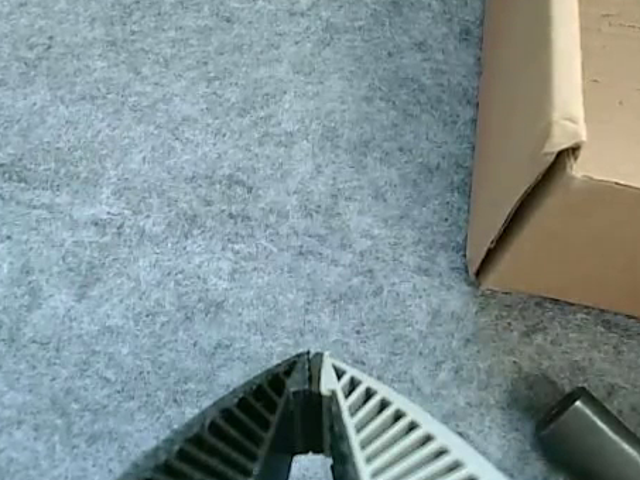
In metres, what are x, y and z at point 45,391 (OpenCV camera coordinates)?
(-0.068, 0.038, 0.161)

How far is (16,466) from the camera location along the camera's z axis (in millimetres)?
152

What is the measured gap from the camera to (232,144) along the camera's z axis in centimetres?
19.6

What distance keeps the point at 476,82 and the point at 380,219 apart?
6.1 centimetres

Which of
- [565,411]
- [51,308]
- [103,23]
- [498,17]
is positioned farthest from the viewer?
[103,23]

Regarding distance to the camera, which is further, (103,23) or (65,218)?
(103,23)

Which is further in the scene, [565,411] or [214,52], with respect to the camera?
[214,52]

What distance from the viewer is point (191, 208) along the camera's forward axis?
0.609ft

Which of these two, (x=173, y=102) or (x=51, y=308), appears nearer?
(x=51, y=308)

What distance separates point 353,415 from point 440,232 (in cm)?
8.8

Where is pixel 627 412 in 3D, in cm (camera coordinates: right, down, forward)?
(8.1, 4.5, 16.3)

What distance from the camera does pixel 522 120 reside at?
0.471ft

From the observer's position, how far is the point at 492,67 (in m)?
0.19

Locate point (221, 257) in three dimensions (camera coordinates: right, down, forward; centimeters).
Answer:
(-2.8, 0.5, 17.9)

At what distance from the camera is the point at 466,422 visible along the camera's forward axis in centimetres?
16.0

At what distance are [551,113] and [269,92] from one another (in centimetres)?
10.5

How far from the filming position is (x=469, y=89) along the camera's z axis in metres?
0.21

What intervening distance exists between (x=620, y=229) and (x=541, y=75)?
36 mm

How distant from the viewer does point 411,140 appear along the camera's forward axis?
0.20 metres

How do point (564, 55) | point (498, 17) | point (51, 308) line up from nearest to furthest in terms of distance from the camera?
point (564, 55)
point (51, 308)
point (498, 17)

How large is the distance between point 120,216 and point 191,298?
0.03m

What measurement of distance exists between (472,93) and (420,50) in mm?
24

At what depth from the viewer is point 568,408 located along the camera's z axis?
15.0 cm
